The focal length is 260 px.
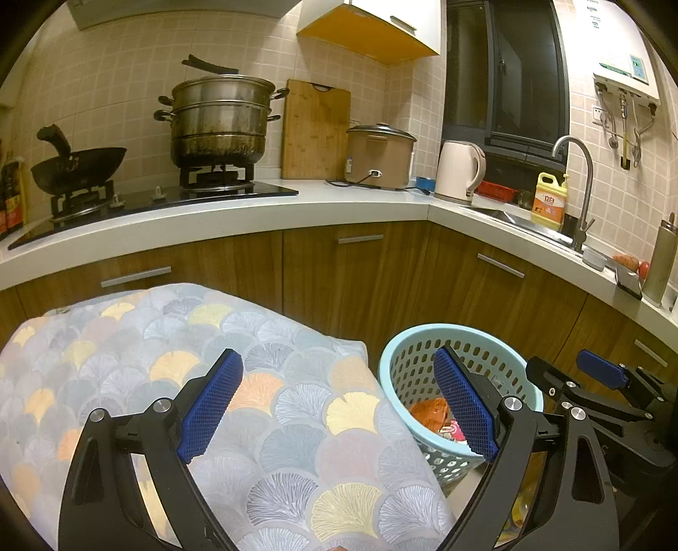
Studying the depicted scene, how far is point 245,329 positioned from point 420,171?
122.7cm

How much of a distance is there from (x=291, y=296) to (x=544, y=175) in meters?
1.059

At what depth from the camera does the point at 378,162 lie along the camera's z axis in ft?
2.771

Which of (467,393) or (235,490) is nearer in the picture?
(467,393)

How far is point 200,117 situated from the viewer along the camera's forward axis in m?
0.478

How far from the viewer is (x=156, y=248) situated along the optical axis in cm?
36.4

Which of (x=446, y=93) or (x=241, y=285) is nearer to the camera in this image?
(x=241, y=285)

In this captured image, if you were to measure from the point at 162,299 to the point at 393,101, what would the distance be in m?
1.303

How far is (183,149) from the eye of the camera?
511 millimetres

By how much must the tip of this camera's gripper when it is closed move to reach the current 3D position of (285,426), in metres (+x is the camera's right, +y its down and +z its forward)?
(-0.044, 0.086, 0.060)

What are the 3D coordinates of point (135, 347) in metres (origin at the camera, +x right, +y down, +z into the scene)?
(-0.234, 0.076, 0.226)

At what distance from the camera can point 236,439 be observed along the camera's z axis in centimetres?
17.0

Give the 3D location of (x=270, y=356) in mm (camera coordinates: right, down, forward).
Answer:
(-72, 79, 262)

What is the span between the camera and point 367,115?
109.1 cm

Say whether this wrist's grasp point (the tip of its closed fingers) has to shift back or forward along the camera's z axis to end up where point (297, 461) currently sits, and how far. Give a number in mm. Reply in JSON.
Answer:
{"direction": "forward", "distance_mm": 33}

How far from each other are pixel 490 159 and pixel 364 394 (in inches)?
50.83

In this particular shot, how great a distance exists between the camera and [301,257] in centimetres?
55.7

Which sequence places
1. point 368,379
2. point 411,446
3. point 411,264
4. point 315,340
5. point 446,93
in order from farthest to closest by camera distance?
point 446,93
point 411,264
point 315,340
point 368,379
point 411,446

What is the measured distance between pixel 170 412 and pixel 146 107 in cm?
103.8

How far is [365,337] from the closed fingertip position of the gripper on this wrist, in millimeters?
710

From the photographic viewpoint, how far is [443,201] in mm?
850

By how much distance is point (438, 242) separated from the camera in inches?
28.65

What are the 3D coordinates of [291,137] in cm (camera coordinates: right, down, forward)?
(-19.1, -58.4, 92.8)

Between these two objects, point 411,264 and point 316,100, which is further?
point 316,100

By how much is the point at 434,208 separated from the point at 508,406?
717 millimetres

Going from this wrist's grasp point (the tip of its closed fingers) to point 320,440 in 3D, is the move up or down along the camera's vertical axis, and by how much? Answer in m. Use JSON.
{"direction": "down", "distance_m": 0.094}

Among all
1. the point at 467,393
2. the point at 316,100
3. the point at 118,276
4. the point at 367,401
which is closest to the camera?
the point at 467,393
